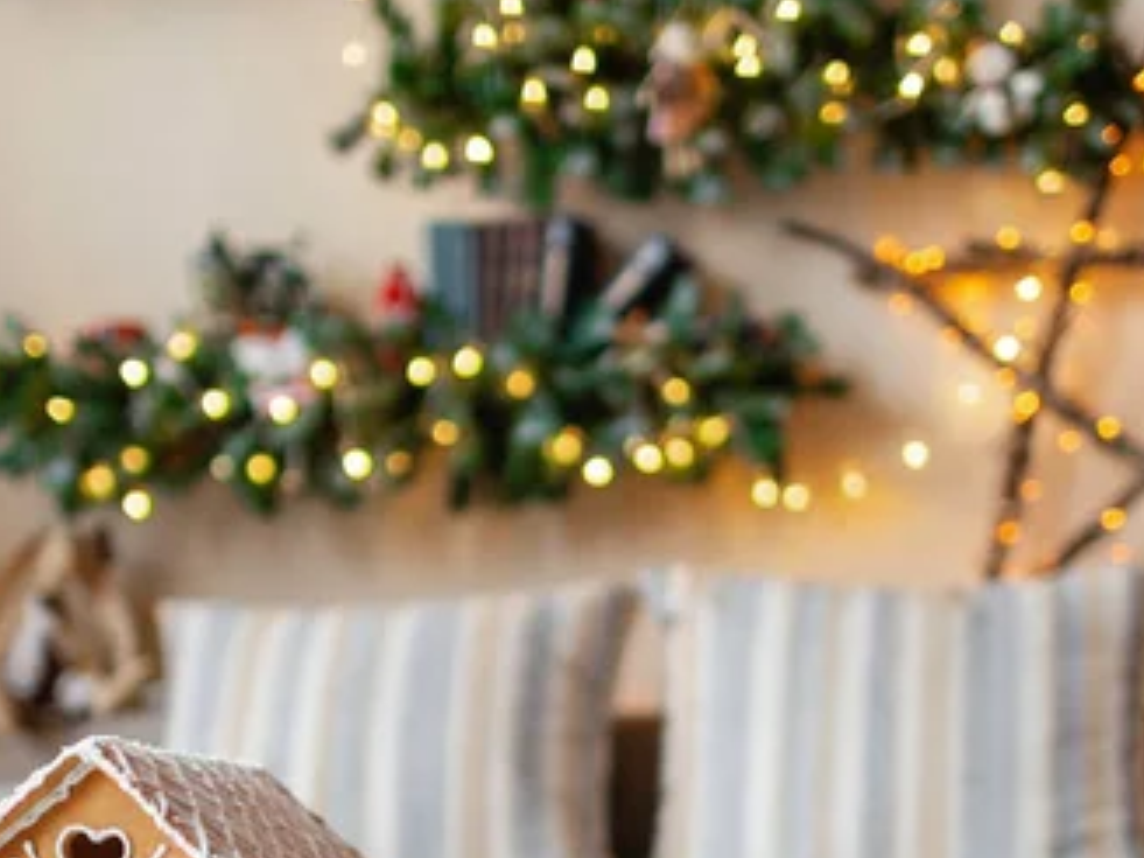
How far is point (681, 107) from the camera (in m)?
2.729
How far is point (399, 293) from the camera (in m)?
2.846
